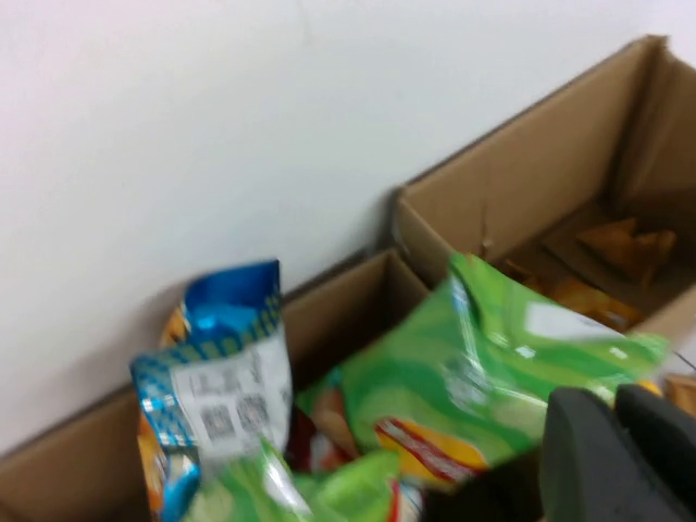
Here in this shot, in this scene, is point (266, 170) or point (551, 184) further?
point (551, 184)

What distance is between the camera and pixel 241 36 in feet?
1.09

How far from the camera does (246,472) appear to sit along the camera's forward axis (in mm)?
327

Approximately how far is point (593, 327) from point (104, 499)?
0.37 meters

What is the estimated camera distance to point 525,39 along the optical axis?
0.47 meters

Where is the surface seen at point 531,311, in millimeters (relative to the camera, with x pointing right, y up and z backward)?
(102, -23, -358)

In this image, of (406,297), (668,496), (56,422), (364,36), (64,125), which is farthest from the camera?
(406,297)

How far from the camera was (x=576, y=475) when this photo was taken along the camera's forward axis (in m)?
0.09

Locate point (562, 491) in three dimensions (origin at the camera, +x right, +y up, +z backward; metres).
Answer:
(0.033, -0.033, -0.100)

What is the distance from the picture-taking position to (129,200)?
0.36 metres

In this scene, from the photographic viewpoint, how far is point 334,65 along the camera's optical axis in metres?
0.38

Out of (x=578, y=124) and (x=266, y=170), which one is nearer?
(x=266, y=170)

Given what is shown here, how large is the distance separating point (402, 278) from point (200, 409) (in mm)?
183

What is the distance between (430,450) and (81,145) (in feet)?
0.82

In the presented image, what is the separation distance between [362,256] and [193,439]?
20.9 centimetres

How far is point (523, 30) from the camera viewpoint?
1.502 ft

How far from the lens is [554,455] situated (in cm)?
10.6

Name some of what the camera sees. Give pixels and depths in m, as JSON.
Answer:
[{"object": "blue bag", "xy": [223, 375], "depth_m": 0.374}, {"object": "chip bag", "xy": [479, 371], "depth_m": 0.331}]
